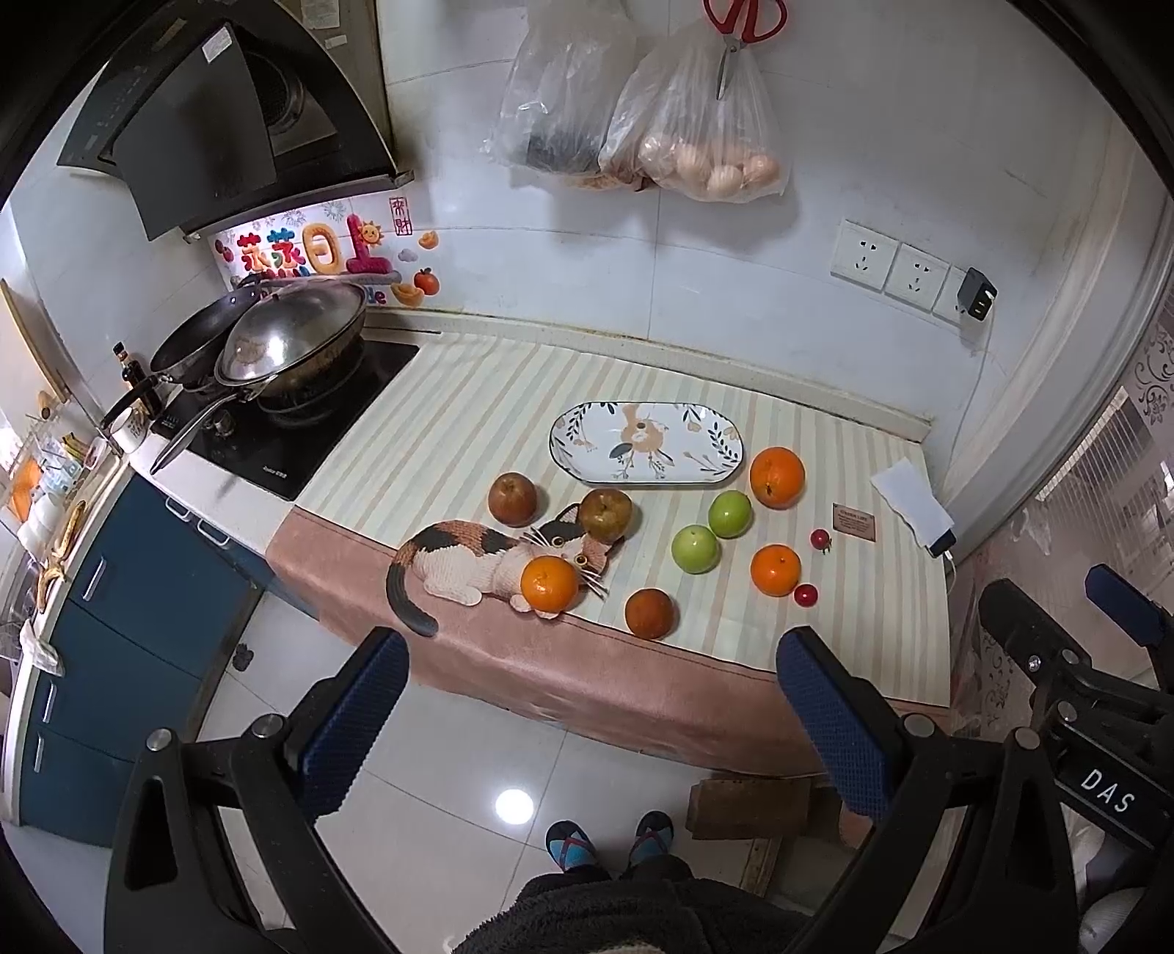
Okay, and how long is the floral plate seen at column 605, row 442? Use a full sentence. At its longest, the floral plate seen at column 605, row 442 measures roughly 28.1 cm.
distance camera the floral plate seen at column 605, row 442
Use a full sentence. The estimated depth of the floral plate seen at column 605, row 442 from the camera is 65.8 cm.
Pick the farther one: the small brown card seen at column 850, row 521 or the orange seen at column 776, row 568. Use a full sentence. For the small brown card seen at column 850, row 521 versus the orange seen at column 776, row 568, the deeper object is the small brown card.
